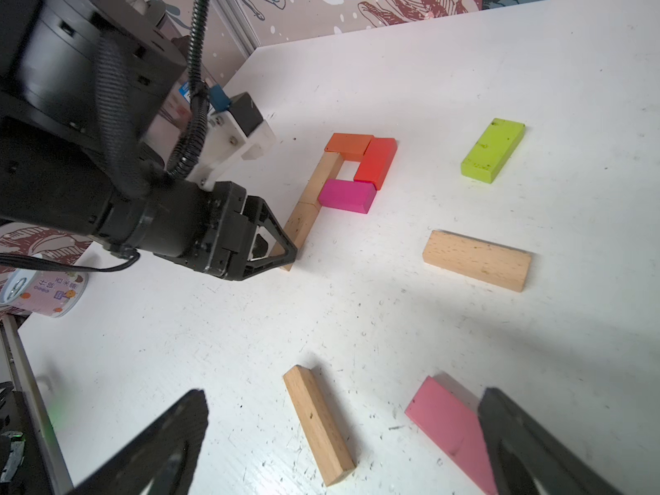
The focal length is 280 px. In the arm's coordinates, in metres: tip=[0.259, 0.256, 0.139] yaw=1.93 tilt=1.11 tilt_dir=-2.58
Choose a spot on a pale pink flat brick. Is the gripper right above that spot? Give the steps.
Pale pink flat brick: at (443, 420)
Where the gripper would land: (415, 428)
Offset right in the image ≈ 0.021 m
Offset up in the image ≈ 0.004 m
Image right, in the arm's axes = (cos(yaw), sin(yaw)) = (cos(1.93), sin(1.93)) = (-0.352, 0.936)
Image up, in the arm's axes = (-sin(yaw), cos(yaw)) = (-0.936, -0.352)
Move = offset right * image right + offset up * image up = 0.021 * (-0.352, 0.936) + 0.004 * (-0.936, -0.352) = (-0.011, 0.018) m
New position = tip + move = (0.259, 0.256) + (-0.011, 0.018) = (0.248, 0.274) m
Length of the move = sqrt((-0.011)^2 + 0.018^2) = 0.021 m
Lined up (within 0.02 m)? 0.021 >= 0.02, so no
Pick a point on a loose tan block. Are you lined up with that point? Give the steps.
Loose tan block: at (317, 424)
Where the gripper would land: (415, 428)
Offset right in the image ≈ -0.063 m
Offset up in the image ≈ 0.002 m
Image right, in the arm's axes = (cos(yaw), sin(yaw)) = (cos(1.93), sin(1.93)) = (-0.352, 0.936)
Image up, in the arm's axes = (-sin(yaw), cos(yaw)) = (-0.936, -0.352)
Move = offset right * image right + offset up * image up = -0.063 * (-0.352, 0.936) + 0.002 * (-0.936, -0.352) = (0.020, -0.060) m
New position = tip + move = (0.259, 0.256) + (0.020, -0.060) = (0.279, 0.196) m
Length of the move = sqrt(0.020^2 + (-0.060)^2) = 0.063 m
Lined up (within 0.02 m)? 0.063 >= 0.02, so no
